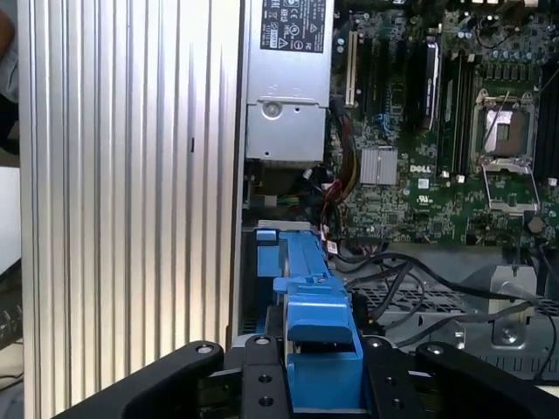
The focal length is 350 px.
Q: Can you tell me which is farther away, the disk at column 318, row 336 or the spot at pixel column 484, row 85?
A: Probably the spot at pixel column 484, row 85.
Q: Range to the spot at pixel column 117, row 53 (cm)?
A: Estimated at 43.3 cm.
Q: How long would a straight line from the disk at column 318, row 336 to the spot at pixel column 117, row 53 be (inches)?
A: About 18.1 in apart.
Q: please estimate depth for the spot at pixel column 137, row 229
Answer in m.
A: The spot at pixel column 137, row 229 sits about 0.441 m away.
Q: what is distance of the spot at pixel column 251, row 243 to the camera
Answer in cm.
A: The camera is 30.0 cm from the spot at pixel column 251, row 243.
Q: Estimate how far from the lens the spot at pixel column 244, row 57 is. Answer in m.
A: The camera is 0.277 m from the spot at pixel column 244, row 57.
